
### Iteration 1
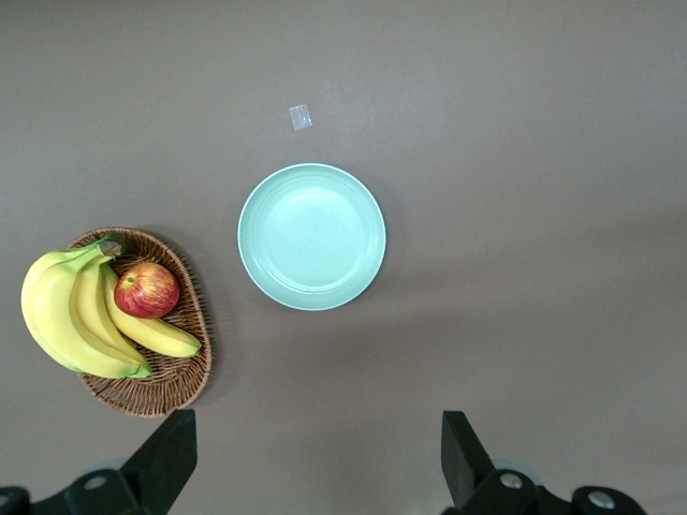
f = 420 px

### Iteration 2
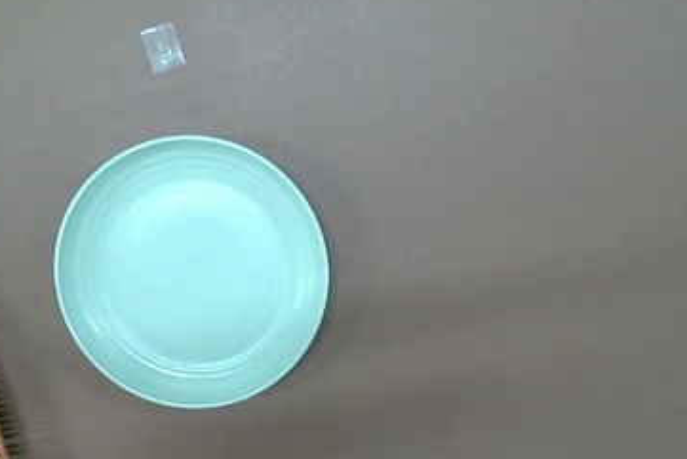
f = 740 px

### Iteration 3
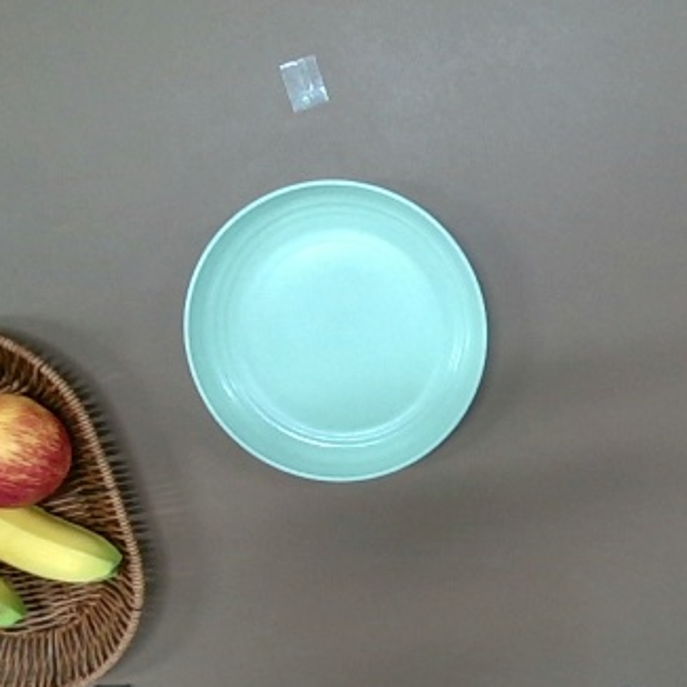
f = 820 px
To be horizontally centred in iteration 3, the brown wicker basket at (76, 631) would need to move right.
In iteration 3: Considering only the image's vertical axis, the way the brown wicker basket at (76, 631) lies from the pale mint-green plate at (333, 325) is down.
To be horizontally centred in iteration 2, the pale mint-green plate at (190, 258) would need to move right.
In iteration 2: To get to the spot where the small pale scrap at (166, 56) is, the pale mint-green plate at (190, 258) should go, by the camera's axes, 1.4 cm to the left, 14.0 cm up and 2.8 cm back.
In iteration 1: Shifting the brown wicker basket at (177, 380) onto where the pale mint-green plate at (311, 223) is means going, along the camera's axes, 20.4 cm to the right, 23.0 cm up and 4.6 cm back.
